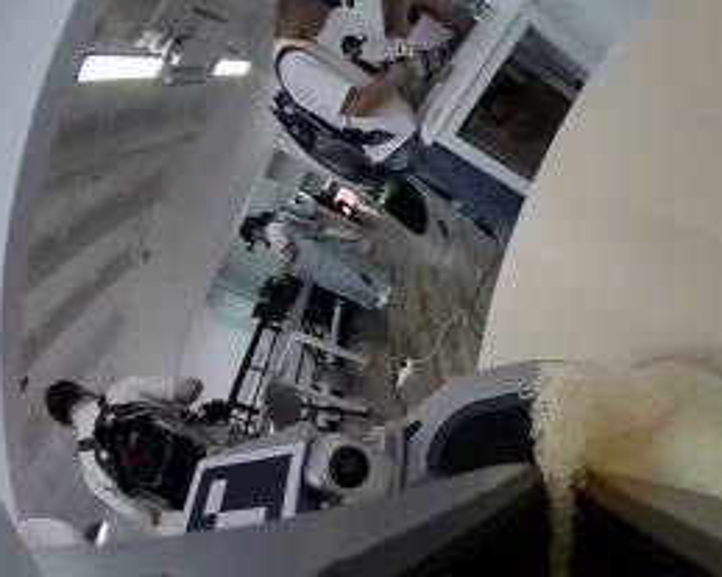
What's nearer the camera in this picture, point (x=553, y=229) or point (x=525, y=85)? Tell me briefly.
Point (x=553, y=229) is closer to the camera.

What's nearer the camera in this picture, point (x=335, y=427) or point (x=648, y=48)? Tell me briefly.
Point (x=648, y=48) is closer to the camera.

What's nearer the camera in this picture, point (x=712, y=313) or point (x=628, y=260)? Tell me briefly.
Point (x=712, y=313) is closer to the camera.

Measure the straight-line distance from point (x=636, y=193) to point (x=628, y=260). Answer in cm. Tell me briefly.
approx 6.3 cm

